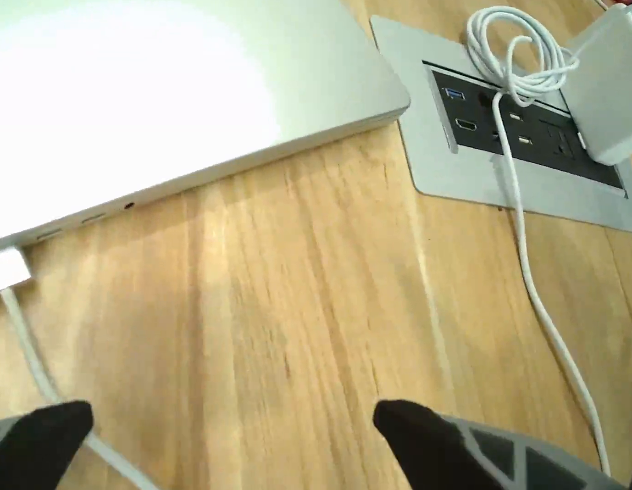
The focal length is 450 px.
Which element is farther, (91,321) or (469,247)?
(469,247)

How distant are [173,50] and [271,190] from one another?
0.069 metres

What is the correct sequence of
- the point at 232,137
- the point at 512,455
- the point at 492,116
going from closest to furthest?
1. the point at 512,455
2. the point at 232,137
3. the point at 492,116

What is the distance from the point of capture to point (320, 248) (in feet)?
0.620

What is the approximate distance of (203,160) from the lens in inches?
6.29

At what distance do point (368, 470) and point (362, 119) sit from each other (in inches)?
5.81

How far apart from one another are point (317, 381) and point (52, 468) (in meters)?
0.101

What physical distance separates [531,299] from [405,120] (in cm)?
11.4

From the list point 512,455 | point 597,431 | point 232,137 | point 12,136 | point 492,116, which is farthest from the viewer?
point 492,116

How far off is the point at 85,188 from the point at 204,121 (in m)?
0.053

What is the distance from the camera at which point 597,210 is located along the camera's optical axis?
0.309 metres

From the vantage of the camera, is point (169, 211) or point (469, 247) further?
point (469, 247)

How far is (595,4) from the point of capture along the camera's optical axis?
0.528 metres

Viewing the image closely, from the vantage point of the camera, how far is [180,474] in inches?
5.05

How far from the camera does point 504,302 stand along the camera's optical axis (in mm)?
229

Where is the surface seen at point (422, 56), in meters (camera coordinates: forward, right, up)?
(0.280, 0.065, 0.114)

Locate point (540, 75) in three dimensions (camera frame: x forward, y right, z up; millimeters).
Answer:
(301, 148, 111)

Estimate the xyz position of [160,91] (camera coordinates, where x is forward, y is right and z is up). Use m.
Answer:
(0.162, -0.056, 0.058)

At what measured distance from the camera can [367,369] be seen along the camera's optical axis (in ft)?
0.578

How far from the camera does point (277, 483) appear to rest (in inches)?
5.58

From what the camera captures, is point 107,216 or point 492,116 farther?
point 492,116

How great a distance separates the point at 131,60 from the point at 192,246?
0.075m

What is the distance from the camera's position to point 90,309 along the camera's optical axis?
13.5 cm
